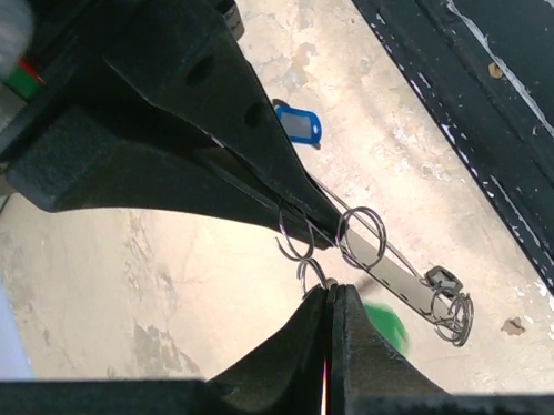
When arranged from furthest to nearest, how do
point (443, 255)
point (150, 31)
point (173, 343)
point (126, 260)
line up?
point (126, 260) → point (173, 343) → point (443, 255) → point (150, 31)

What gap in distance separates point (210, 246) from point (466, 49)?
1.055 feet

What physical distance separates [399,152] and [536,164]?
11.0 cm

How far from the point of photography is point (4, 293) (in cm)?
82.8

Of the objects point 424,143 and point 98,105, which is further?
point 424,143

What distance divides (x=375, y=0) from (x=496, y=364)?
0.31 metres

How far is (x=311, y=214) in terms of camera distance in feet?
0.55

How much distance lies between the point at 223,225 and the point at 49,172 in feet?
1.35

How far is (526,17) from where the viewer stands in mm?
307

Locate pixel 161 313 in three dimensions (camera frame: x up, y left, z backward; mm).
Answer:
(-122, 129, -576)

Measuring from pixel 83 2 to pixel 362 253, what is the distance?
0.12 meters

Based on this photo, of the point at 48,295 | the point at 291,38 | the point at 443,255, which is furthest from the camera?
the point at 48,295

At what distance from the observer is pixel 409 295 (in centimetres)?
18.3

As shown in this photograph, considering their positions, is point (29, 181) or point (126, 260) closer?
point (29, 181)

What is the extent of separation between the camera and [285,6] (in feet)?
1.49

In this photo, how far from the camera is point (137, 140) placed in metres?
0.10

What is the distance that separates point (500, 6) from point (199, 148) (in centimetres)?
28.9

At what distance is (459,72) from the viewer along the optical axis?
34.3cm

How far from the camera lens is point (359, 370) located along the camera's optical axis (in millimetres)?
82

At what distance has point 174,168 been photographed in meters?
0.12

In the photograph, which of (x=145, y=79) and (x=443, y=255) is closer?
(x=145, y=79)

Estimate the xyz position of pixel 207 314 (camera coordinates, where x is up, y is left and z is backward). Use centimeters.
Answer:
(-11.5, 7.2, -52.8)

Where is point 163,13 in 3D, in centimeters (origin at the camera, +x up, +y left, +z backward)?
(3.6, 2.0, -9.3)
